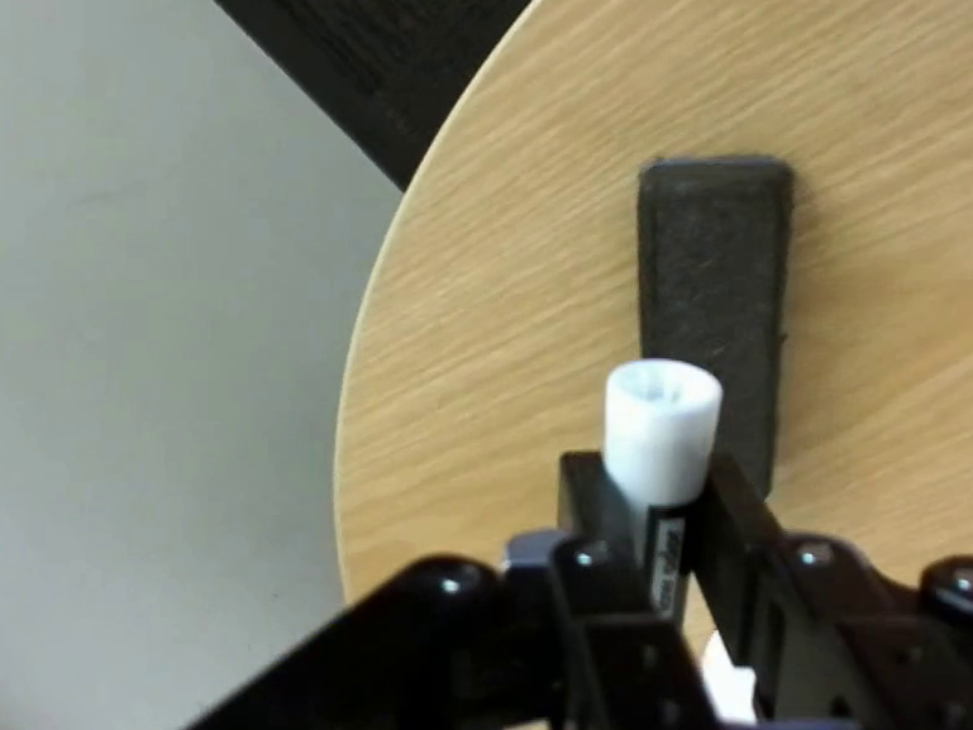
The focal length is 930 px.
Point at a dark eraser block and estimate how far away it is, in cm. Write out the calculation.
Pixel: (715, 200)
Edges: (640, 318), (781, 326)
Apparent size = sqrt((781 - 640)**2 + (326 - 318)**2) = 141 px
Real size ~ 4.7 cm
Distance from the camera = focal length * real size / apparent size = 930 * 4.7 / 141 = 31.0 cm
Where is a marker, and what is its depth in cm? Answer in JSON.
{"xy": [664, 394], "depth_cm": 15.9}
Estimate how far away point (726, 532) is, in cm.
14.0
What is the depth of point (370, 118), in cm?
108.1
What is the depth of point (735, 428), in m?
0.333
